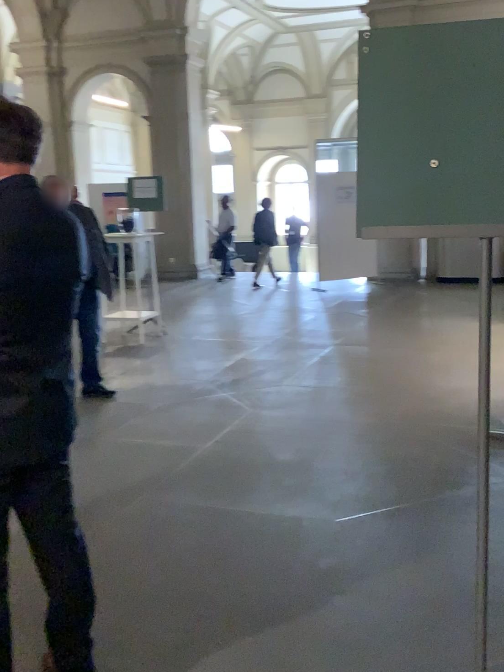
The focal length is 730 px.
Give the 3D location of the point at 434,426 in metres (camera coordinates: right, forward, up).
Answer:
(1.16, 4.66, -0.58)

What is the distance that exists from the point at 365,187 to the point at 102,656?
1.89m

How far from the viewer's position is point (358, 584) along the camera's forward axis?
288cm

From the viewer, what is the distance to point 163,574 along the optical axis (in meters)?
3.00

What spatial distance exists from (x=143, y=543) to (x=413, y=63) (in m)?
2.50

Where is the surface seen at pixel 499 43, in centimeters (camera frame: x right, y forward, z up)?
(45, 131, 54)

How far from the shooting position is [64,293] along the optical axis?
1.94 m

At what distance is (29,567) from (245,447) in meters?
1.70

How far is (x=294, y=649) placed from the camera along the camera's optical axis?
8.17ft

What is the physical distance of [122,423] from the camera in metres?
4.96

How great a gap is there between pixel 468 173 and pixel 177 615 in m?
2.01

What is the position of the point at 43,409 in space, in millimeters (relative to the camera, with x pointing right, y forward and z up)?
(-557, 1974, -196)

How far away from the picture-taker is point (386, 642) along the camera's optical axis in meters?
2.50

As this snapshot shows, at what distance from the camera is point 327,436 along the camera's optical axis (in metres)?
4.60

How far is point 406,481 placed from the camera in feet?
12.6

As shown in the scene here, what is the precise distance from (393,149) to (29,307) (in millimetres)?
1022

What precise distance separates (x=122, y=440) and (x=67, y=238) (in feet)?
9.38

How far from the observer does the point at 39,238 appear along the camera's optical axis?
1889 mm
